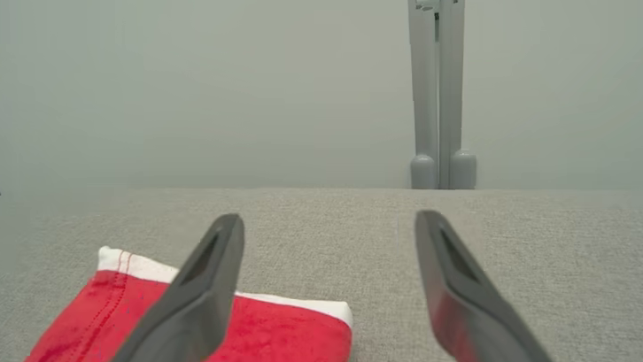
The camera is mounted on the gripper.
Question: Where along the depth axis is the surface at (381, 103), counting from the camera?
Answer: Approximately 67.3 cm.

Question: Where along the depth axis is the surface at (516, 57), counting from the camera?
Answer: Approximately 60.3 cm.

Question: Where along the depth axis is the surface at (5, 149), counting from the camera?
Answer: Approximately 87.8 cm.

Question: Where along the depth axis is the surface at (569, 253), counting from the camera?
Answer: Approximately 28.6 cm.

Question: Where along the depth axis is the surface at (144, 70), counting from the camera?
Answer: Approximately 72.3 cm.

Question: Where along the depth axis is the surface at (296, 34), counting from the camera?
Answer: Approximately 64.5 cm.

